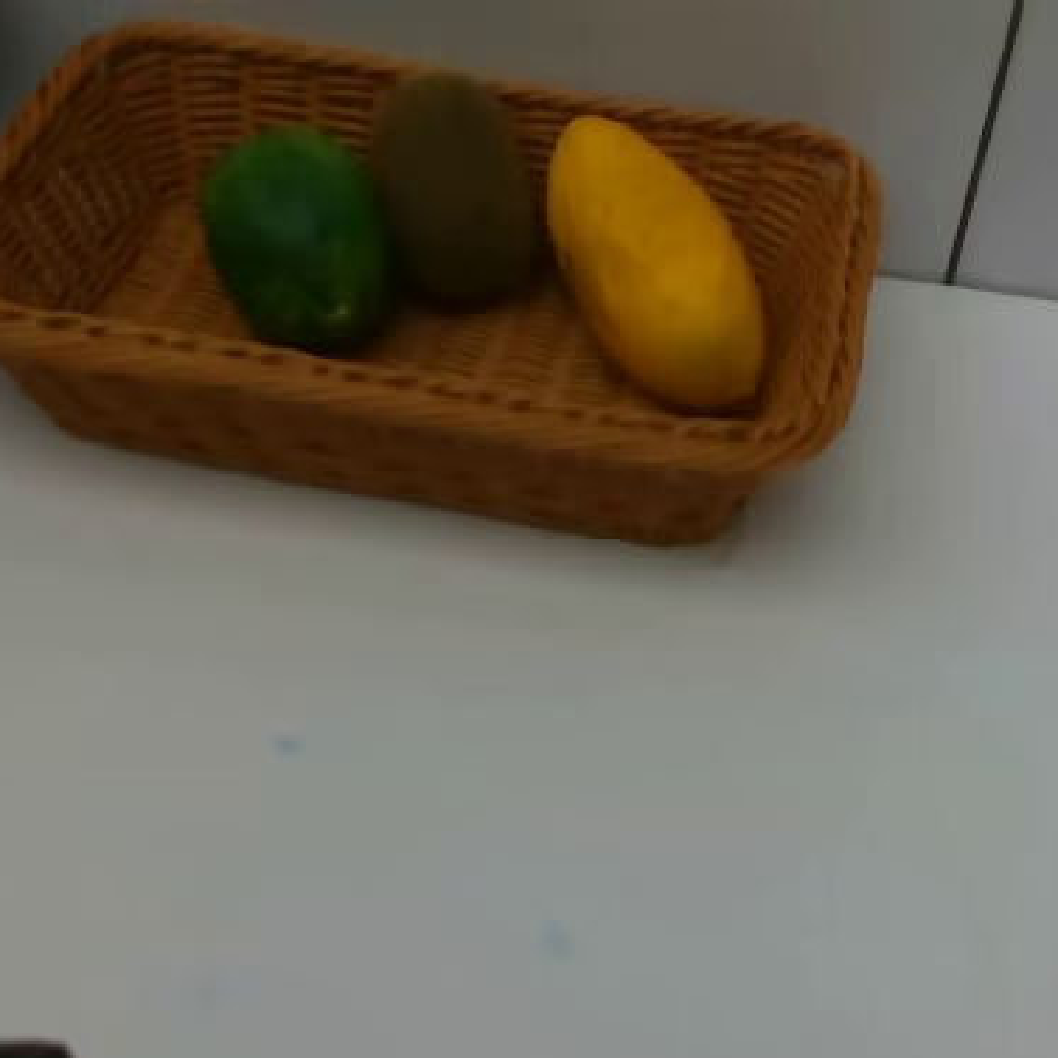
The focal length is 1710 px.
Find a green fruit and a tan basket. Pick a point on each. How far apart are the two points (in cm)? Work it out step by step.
Green fruit: at (298, 251), depth ≈ 57.6 cm
Tan basket: at (63, 259), depth ≈ 60.4 cm
Gap across the image ≈ 8.7 cm
Depth gap = 60.4 − 57.6 = 2.8 cm
Total distance = √(gap across the image² + depth gap²) = √(8.7² + 2.8²) = 9.1 cm
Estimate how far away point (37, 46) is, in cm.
67.3
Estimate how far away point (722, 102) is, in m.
0.649
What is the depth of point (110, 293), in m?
0.629
